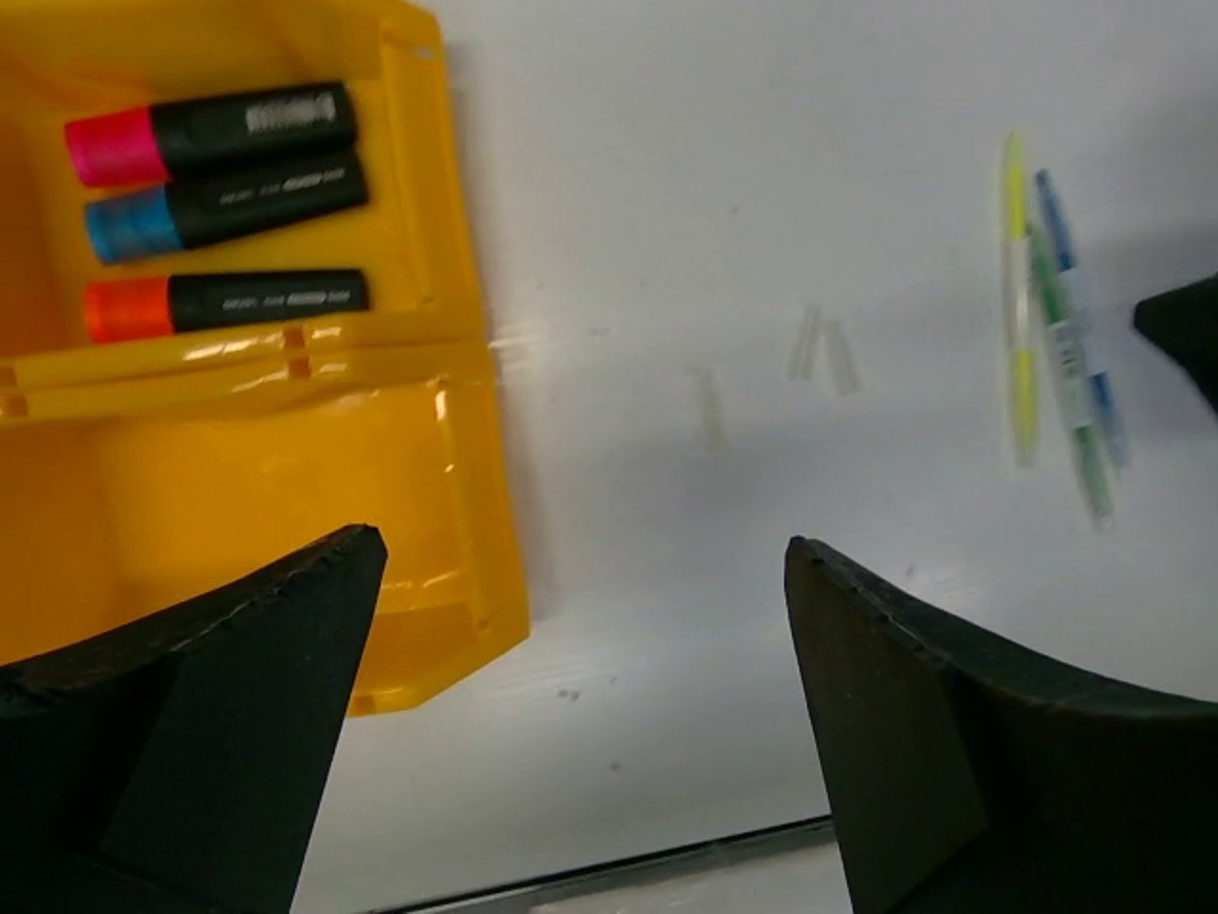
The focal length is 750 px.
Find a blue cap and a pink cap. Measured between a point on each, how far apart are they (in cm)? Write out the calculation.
Blue cap: at (128, 227), depth ≈ 28.1 cm
Pink cap: at (111, 147), depth ≈ 27.6 cm
Difference across the image ≈ 2.9 cm
Depth difference = 28.1 - 27.6 = 0.5 cm
Straight-line distance = sqrt(difference across the image^2 + depth difference^2) = sqrt(2.9^2 + 0.5^2) = 2.9 cm
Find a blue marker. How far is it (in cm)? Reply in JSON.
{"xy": [1059, 233], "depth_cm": 32.7}
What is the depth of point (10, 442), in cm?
25.6
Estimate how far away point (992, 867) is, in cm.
7.1
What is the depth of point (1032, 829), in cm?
6.3
